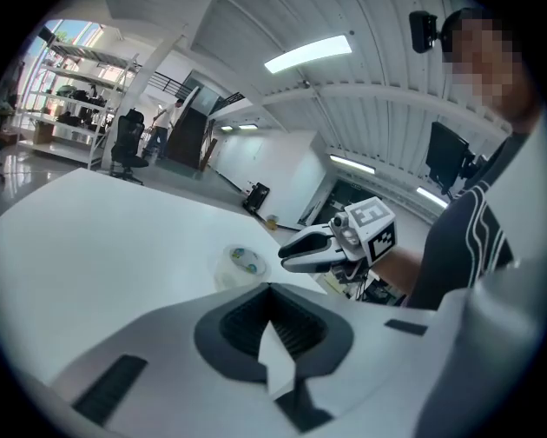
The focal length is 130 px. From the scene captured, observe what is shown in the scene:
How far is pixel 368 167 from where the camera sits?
236.5 cm

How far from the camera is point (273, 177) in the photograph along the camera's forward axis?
3526 millimetres

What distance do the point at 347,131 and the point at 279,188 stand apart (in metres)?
2.10

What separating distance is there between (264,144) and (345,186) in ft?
10.88

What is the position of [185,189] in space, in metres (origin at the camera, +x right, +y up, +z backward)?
(-2.048, 0.680, -2.668)

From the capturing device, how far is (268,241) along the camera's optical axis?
0.56 m

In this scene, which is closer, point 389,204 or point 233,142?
point 389,204

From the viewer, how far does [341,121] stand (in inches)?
82.55

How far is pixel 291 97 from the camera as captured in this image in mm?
1941

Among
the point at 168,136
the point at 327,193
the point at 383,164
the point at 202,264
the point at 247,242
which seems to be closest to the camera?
the point at 202,264

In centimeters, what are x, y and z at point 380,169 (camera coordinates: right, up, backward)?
(250.8, 116.5, -246.8)

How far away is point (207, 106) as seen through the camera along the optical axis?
204.15 inches

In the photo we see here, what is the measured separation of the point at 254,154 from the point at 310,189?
2.21 m

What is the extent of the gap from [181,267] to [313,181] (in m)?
4.04

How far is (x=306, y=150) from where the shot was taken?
3.02 meters

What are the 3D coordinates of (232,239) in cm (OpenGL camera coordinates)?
(-13.6, -6.8, -41.7)

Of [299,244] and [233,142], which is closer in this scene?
[299,244]

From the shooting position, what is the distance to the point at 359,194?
13.857ft

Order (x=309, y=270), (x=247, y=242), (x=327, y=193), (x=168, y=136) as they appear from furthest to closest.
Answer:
(x=327, y=193), (x=168, y=136), (x=247, y=242), (x=309, y=270)

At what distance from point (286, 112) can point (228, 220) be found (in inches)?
135.92

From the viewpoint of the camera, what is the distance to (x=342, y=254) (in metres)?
0.18

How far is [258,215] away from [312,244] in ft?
11.39

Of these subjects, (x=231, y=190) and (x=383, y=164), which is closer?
(x=383, y=164)
